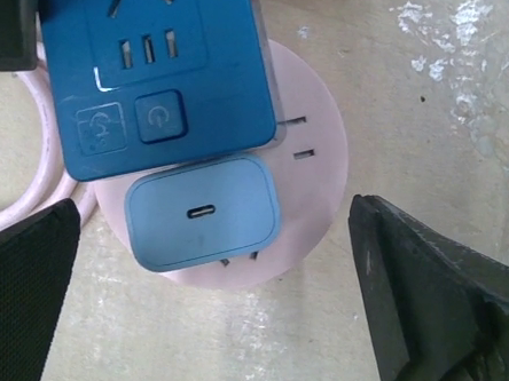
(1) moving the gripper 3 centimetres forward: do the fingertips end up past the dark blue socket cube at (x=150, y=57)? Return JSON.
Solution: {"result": true}
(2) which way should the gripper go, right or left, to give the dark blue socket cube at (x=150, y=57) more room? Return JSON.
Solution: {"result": "right"}
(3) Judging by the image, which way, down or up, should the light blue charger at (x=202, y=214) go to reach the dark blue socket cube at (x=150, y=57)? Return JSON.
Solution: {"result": "up"}
